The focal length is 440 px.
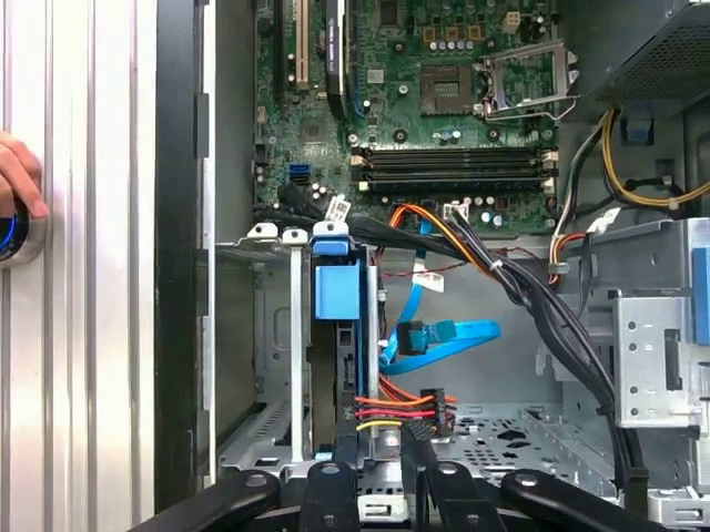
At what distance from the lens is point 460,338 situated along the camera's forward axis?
0.252 m

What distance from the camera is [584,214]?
0.355 m

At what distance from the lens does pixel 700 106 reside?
34.0 cm

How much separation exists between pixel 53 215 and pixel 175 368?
283mm

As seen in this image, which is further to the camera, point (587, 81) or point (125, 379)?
point (125, 379)

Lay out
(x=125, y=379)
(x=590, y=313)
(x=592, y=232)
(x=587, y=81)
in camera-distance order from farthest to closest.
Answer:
(x=125, y=379) > (x=590, y=313) > (x=587, y=81) > (x=592, y=232)

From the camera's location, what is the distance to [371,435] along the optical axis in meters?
0.224

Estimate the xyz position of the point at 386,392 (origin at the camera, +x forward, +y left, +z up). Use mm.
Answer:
(270, -21, -75)

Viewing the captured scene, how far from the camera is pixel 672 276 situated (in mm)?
215

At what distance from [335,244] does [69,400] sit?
325 millimetres

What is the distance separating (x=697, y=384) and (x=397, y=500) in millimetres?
149

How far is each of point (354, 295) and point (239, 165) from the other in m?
0.160

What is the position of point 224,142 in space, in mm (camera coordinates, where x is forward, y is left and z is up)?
(286, 83, 84)

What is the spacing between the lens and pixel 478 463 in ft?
0.874

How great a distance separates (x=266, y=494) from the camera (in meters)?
0.093

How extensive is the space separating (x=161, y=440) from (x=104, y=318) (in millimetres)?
230

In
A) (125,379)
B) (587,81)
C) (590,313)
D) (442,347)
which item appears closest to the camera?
(442,347)

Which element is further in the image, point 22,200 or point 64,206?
point 64,206

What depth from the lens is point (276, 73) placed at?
361 mm

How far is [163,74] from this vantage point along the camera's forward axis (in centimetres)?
20.7

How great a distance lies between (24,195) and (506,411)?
0.438m

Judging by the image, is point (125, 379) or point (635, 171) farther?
point (125, 379)

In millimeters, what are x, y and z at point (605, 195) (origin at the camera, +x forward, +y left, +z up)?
(358, -207, 62)
